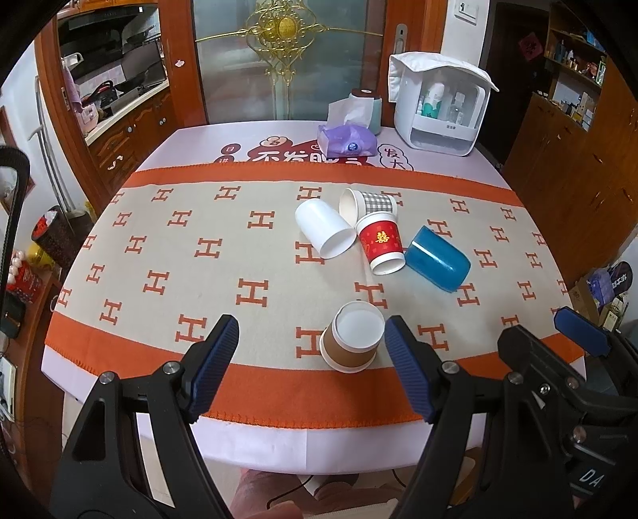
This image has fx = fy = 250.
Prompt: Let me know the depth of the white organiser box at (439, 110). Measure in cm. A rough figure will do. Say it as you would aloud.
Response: fifty-eight centimetres

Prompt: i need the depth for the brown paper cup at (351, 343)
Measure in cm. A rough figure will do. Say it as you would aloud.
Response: twenty-four centimetres

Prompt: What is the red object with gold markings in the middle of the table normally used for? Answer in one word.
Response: Drinking

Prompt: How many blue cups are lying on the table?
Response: Just one

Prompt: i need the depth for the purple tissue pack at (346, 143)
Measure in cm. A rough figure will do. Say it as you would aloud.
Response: fifty-eight centimetres

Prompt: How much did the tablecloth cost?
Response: I can't tell the tablecloth's price from the photo.

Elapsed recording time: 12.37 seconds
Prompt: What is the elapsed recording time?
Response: The elapsed recording time is 12.37 seconds.

